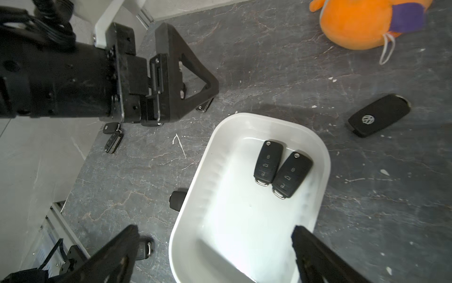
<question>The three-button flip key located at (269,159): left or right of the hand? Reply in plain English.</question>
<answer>To reach the three-button flip key located at (269,159), the hand has to go right.</answer>
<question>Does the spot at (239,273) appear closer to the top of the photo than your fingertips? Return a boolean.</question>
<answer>False.</answer>
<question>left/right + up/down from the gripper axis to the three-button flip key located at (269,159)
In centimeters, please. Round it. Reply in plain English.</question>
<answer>To line the gripper up with the three-button flip key located at (269,159) in its own frame, it should move 8 cm right and 5 cm down.</answer>
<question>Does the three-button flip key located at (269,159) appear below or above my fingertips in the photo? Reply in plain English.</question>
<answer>In the photo, the three-button flip key located at (269,159) is above the fingertips.</answer>
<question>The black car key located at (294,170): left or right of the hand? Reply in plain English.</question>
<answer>To reach the black car key located at (294,170), the hand has to go right.</answer>
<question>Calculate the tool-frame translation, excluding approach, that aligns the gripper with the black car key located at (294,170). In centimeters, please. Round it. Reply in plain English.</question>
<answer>In the tool frame, pointing the fingers straight at the black car key located at (294,170) calls for a shift of 11 cm right and 5 cm down.</answer>
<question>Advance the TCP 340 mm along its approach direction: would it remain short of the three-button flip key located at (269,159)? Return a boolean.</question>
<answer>False</answer>
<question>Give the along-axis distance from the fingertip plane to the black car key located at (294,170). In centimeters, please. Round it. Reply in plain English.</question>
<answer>The forward offset of the black car key located at (294,170) from the gripper's fingertips along the tool axis is 13 cm.</answer>
